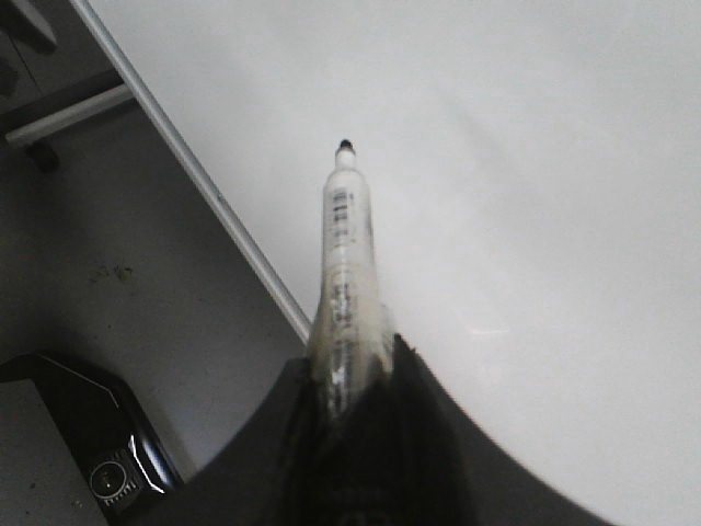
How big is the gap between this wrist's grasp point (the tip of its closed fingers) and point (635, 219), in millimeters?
200

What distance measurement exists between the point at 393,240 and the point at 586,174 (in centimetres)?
12.3

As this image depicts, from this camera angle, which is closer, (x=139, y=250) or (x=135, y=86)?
(x=135, y=86)

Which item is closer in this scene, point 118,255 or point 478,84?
point 478,84

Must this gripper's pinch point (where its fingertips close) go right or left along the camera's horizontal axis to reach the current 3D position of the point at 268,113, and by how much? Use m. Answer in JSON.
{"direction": "left", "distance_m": 0.060}

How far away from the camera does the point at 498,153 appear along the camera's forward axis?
0.958 feet

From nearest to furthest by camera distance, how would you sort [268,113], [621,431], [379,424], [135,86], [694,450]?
[379,424], [694,450], [621,431], [268,113], [135,86]

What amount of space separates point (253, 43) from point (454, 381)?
271mm

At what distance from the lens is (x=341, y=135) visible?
355mm

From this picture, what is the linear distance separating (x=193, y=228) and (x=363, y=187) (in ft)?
2.85

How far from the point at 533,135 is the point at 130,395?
0.94m

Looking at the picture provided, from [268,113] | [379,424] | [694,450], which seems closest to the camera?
[379,424]

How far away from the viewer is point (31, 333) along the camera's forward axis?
3.351 ft

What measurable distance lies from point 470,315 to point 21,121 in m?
1.12

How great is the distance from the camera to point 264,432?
8.6 centimetres

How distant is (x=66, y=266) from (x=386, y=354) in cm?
112.4

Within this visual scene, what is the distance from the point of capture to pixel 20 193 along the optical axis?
1.12 meters

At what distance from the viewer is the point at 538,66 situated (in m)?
0.27

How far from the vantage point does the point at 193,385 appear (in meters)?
1.05

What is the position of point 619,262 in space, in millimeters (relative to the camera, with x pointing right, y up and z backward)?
(133, -6, -266)

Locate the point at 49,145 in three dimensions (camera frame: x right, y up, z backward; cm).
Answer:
(-63.2, 22.4, -115.8)

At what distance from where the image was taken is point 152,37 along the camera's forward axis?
0.45 meters

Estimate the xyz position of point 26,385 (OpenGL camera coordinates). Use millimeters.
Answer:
(-484, -204, -822)

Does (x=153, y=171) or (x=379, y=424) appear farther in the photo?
(x=153, y=171)

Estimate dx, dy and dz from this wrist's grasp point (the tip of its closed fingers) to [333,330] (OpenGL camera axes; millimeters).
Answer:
(-6, 14, -5)

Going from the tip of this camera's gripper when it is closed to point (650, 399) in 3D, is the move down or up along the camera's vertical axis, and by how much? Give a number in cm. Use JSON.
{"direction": "down", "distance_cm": 4.2}

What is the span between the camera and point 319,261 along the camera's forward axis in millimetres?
397
